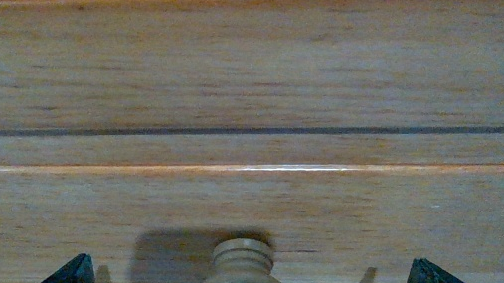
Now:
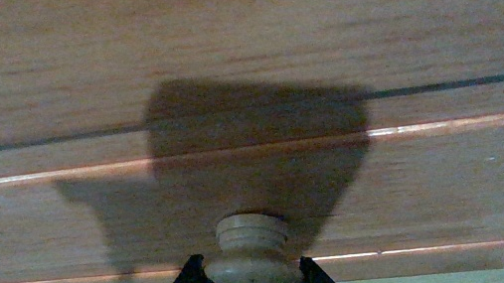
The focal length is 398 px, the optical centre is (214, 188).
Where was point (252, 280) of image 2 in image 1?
moved
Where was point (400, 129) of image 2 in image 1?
moved
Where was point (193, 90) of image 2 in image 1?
moved
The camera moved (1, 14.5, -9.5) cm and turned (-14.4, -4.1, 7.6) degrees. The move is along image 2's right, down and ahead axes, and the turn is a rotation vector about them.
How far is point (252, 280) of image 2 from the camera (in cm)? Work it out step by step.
Same point in image 1: it moved, so can't triangulate
Depth: about 8.6 cm
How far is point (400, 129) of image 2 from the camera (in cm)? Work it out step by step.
Same point in image 1: it moved, so can't triangulate
Depth: about 7.0 cm
